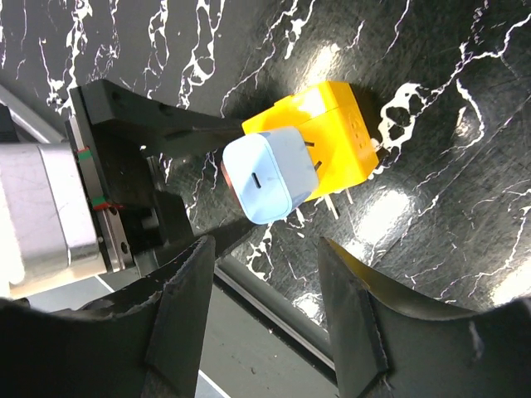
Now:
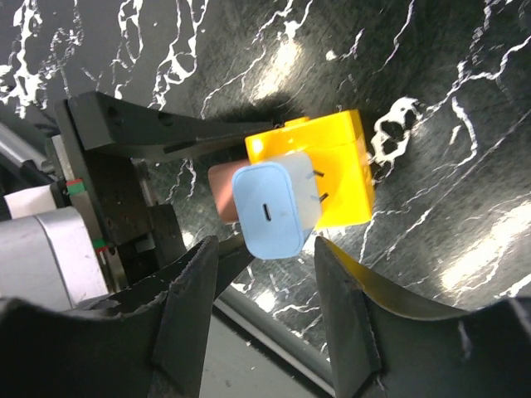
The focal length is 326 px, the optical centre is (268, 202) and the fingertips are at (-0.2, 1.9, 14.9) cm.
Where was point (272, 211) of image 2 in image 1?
[261, 178]
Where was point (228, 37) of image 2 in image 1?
[242, 39]
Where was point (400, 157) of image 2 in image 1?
[407, 142]
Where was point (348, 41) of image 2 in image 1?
[351, 32]
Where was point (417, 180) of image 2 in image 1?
[426, 164]
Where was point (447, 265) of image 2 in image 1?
[462, 250]
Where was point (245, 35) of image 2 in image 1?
[256, 36]
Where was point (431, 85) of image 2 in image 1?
[433, 69]
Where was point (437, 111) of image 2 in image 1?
[442, 94]
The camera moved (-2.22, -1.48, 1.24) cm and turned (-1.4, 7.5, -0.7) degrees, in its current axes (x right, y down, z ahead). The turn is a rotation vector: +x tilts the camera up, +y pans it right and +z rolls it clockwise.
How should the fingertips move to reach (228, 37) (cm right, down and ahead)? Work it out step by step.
Match in image 1: (242, 39)
Lens distortion: small
With the camera's turn undone = (242, 39) rotated by (1.4, -7.5, 0.7) degrees = (200, 25)
Disparity in x = 200 − 228 = -28 px
Pixels from centre = 200 − 268 = -68 px
Depth = (focal length × move right − pixels from centre × move ahead) ÷ disparity = (326 × (-2.22) − (-68) × 1.24) ÷ (-28) = (-723.72 − (-84.32)) ÷ (-28) = -639.4 ÷ (-28) = 22.8 cm
Right of the camera = (x − centre x) × depth ÷ focal length = (228 − 268) × 22.8 ÷ 326 = -2.8 cm
Down from the camera = (y − centre y) × depth ÷ focal length = (37 − 202) × 22.8 ÷ 326 = -11.5 cm
Offset = (right, down, depth) − fingertips = (-2.8, -11.5, 22.8) − (-0.2, 1.9, 14.9) = (-2.6, -13.4, 7.9) cm
Between the fingers? no
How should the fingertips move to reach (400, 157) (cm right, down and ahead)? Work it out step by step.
Match in image 1: (407, 142)
Lens distortion: small
With the camera's turn undone = (407, 142) rotated by (1.4, -7.5, 0.7) degrees = (360, 138)
Disparity in x = 360 − 400 = -40 px
Pixels from centre = 360 − 268 = 92 px
Depth = (focal length × move right − pixels from centre × move ahead) ÷ disparity = (326 × (-2.22) − 92 × 1.24) ÷ (-40) = (-723.72 − 114.08) ÷ (-40) = -837.8 ÷ (-40) = 20.9 cm
Right of the camera = (x − centre x) × depth ÷ focal length = (400 − 268) × 20.9 ÷ 326 = 8.5 cm
Down from the camera = (y − centre y) × depth ÷ focal length = (157 − 202) × 20.9 ÷ 326 = -2.9 cm
Offset = (right, down, depth) − fingertips = (8.5, -2.9, 20.9) − (-0.2, 1.9, 14.9) = (8.7, -4.8, 6.0) cm
Between the fingers? no
